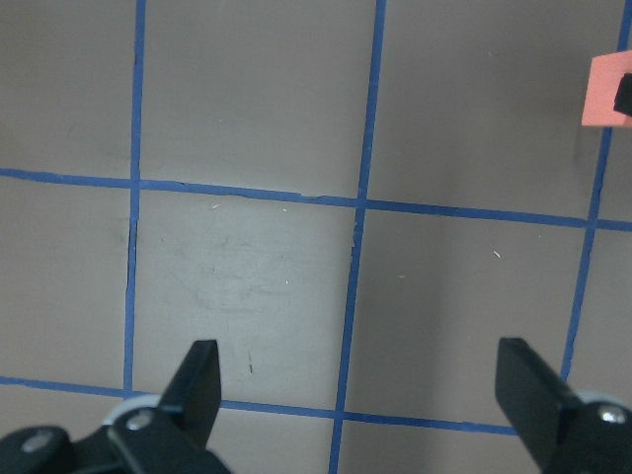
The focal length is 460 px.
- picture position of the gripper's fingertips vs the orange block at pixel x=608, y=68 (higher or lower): Lower.
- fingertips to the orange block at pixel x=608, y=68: 14.9 inches.
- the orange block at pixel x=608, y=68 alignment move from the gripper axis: Right 8.9 inches and up 5.1 inches.
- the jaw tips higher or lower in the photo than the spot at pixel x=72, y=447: Higher.
